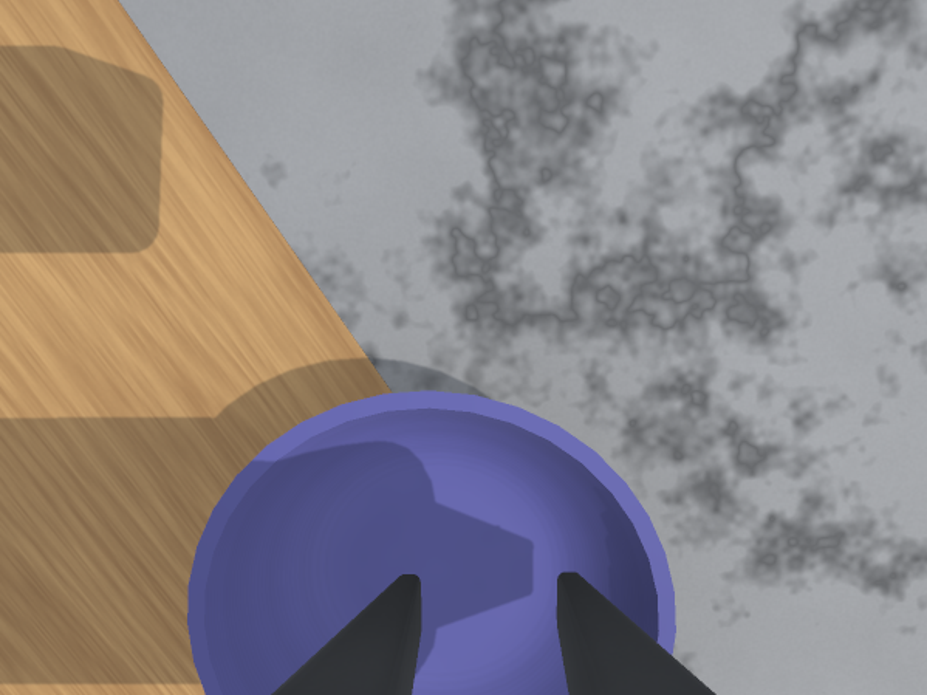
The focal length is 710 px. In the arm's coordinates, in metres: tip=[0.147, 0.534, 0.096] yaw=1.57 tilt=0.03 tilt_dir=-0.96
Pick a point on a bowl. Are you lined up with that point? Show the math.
Bowl: at (429, 517)
Spot straight below the gripper: (490, 567)
Gap right in the picture ≈ -0.012 m
Gap up in the picture ≈ 0.011 m
Picture right, in the arm's axes = (cos(yaw), sin(yaw)) = (cos(1.57), sin(1.57)) = (0.001, 1.000)
Picture up, in the arm's axes = (-sin(yaw), cos(yaw)) = (-1.000, 0.001)
Move = gap right · picture right + gap up · picture up = -0.012 · (0.001, 1.000) + 0.011 · (-1.000, 0.001) = (-0.011, -0.012) m
New position = tip + move = (0.147, 0.534) + (-0.011, -0.012) = (0.136, 0.522) m
Distance to move = √((-0.011)² + (-0.012)²) = 0.016 m
Lined up (within 0.02 m)? 0.016 < 0.02, so yes
